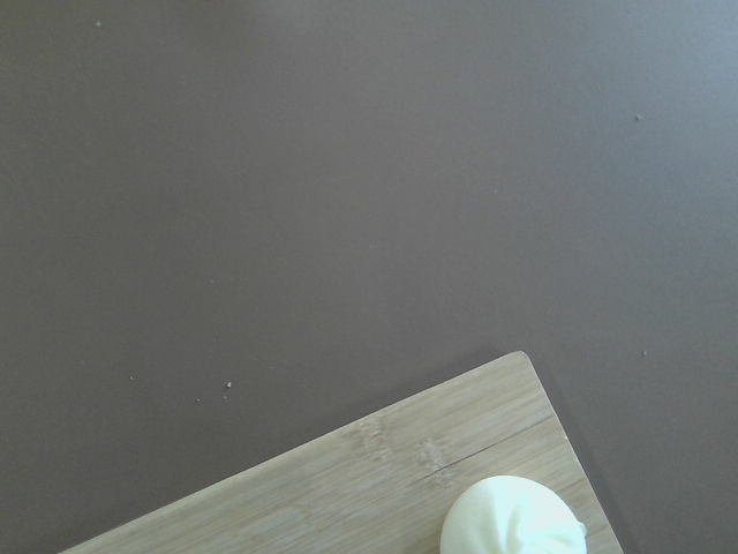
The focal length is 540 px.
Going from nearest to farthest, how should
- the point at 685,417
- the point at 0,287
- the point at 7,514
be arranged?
the point at 7,514 < the point at 0,287 < the point at 685,417

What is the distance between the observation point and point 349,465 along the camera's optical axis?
0.775 ft

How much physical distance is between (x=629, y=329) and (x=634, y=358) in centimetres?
1.5

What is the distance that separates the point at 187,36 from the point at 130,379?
0.617 feet

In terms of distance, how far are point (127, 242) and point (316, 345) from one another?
4.20 inches

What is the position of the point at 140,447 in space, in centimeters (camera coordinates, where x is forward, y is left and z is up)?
(24.4, 10.4, -7.6)

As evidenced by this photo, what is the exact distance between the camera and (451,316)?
27.8cm

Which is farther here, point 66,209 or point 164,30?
point 164,30

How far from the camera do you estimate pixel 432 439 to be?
244mm

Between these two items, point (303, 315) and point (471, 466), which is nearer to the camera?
point (471, 466)

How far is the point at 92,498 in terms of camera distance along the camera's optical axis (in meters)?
0.24

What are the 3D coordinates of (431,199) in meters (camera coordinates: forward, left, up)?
(0.293, -0.034, 0.044)

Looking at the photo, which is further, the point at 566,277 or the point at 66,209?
the point at 566,277

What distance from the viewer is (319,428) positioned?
0.838ft

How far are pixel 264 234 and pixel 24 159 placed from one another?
12.6cm

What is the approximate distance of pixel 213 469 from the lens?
0.24 meters

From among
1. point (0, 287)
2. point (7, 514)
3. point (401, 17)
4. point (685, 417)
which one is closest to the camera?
point (7, 514)

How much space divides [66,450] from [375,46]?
26.4 centimetres

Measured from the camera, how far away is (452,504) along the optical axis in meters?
0.24

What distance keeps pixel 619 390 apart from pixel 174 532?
22.4cm

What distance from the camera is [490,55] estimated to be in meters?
0.32

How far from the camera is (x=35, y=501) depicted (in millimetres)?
233

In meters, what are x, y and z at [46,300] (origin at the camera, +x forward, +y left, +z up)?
(0.254, 0.153, -0.010)
